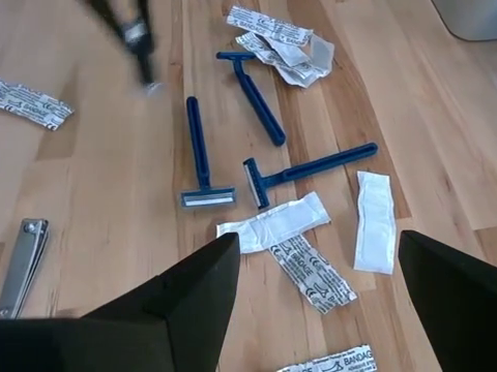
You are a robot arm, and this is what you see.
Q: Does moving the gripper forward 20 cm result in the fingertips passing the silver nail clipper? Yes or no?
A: yes
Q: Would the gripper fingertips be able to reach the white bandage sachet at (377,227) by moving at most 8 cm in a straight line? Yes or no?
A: no
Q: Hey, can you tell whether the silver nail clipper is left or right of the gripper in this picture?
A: left
